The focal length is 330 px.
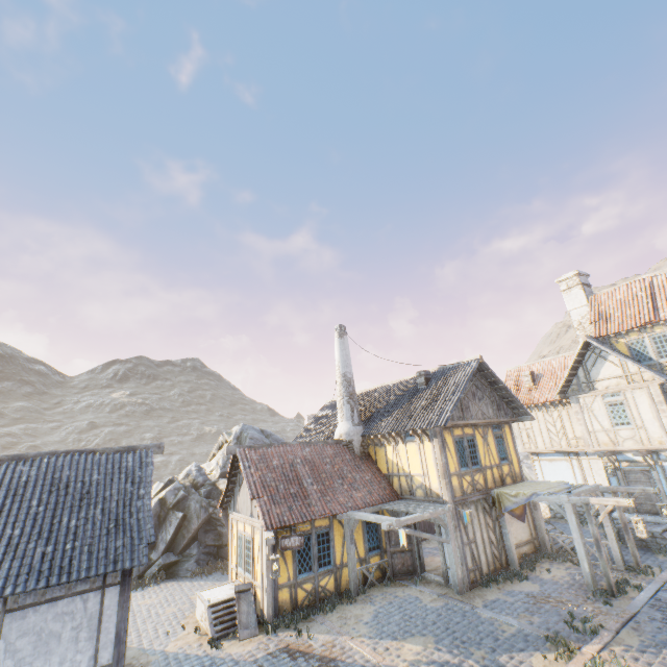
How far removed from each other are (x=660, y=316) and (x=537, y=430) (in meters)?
9.47

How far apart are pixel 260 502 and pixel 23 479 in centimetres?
707

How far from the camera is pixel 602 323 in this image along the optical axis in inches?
739

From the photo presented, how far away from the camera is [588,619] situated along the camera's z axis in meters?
9.69

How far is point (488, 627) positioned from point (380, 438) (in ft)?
26.2

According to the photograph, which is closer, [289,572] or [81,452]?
[81,452]

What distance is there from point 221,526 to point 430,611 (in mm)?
12055

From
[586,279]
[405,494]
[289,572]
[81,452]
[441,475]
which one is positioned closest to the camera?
[81,452]

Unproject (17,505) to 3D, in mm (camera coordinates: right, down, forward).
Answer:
(-8477, 4622, 8938)

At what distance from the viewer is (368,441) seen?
17.5 m

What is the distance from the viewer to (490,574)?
1298 cm

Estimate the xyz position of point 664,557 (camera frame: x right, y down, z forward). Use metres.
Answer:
(13.59, 9.18, 13.70)

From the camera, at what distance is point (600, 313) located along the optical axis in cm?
1939

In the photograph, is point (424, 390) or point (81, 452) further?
point (424, 390)

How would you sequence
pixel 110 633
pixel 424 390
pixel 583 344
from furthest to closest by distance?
pixel 583 344, pixel 424 390, pixel 110 633

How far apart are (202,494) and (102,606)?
11.1m

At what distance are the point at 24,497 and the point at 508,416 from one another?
18911mm

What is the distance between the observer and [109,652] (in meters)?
8.68

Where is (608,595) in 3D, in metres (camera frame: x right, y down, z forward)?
(9.13, 8.71, 11.09)

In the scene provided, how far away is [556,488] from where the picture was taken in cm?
1341

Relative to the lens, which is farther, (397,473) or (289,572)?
(397,473)

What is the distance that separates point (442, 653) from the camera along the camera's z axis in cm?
890

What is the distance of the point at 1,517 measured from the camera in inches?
340
